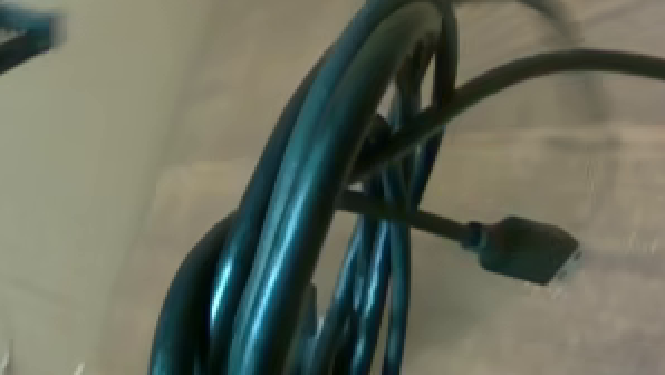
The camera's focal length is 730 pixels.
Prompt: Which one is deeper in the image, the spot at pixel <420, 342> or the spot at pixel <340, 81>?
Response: the spot at pixel <420, 342>

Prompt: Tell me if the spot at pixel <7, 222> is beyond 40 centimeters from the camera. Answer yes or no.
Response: yes

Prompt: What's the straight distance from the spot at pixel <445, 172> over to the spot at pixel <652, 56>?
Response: 15.1 centimeters

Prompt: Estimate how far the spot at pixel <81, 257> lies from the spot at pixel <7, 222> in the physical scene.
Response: 11.4 centimeters

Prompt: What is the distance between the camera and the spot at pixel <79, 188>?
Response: 98.4 centimeters

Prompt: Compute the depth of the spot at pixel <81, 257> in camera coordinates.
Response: 98.4 centimeters

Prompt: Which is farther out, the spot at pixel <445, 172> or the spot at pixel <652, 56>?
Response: the spot at pixel <445, 172>

